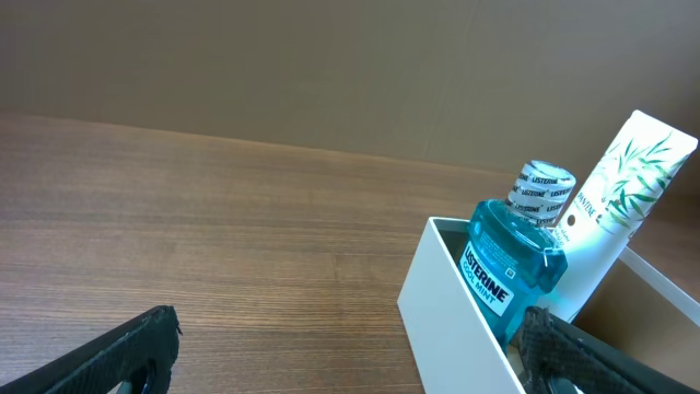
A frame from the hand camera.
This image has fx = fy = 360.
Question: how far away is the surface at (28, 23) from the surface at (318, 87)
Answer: About 15.5 inches

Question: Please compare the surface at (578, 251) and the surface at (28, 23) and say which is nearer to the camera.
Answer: The surface at (578, 251)

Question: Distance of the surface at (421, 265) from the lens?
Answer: About 11.4 inches

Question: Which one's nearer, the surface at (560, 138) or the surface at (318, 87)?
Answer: The surface at (318, 87)

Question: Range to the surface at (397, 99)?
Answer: About 23.2 inches

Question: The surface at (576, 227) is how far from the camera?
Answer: About 10.4 inches

